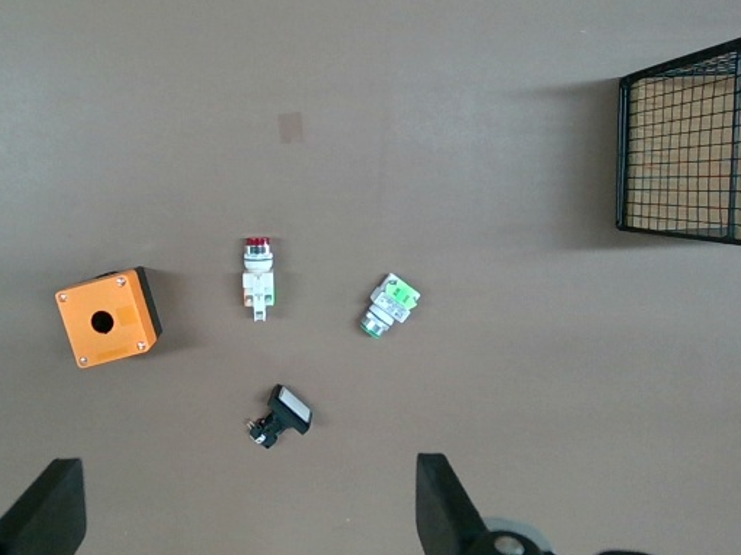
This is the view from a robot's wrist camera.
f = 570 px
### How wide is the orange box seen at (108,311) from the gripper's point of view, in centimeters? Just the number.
8.4

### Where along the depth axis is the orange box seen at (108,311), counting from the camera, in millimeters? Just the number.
531

